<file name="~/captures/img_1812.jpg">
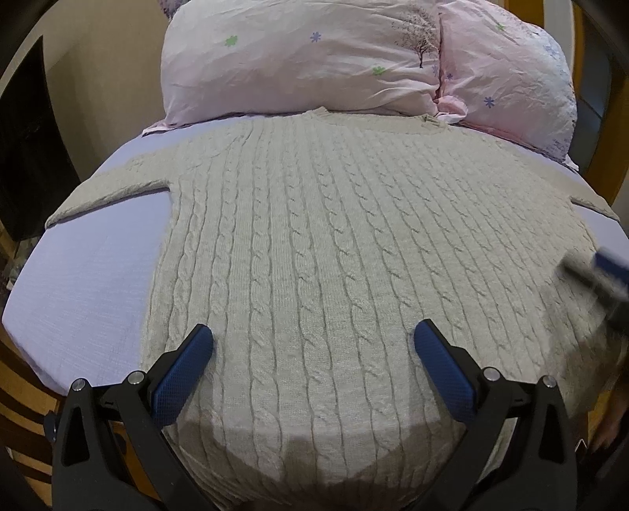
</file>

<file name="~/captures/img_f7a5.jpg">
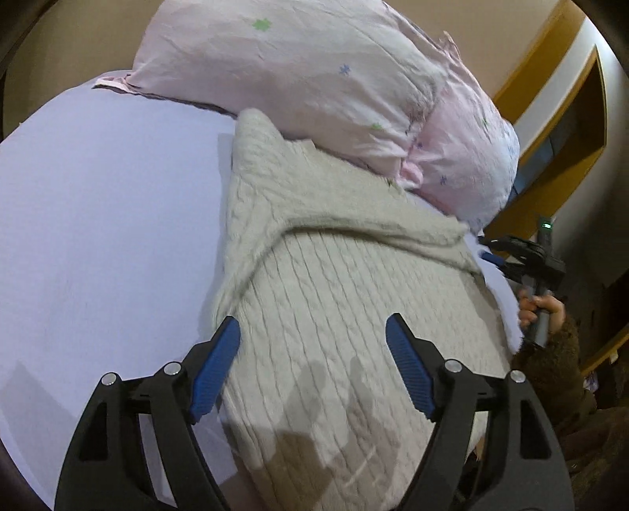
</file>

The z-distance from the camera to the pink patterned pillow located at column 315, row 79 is 28.7 centimetres.
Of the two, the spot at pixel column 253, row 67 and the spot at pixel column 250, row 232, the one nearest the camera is the spot at pixel column 250, row 232.
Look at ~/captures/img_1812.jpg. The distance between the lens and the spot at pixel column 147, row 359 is 9.6 centimetres.
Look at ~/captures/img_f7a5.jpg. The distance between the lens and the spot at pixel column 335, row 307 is 17.2 centimetres.
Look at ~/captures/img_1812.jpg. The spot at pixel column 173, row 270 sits 13.2 centimetres from the camera.
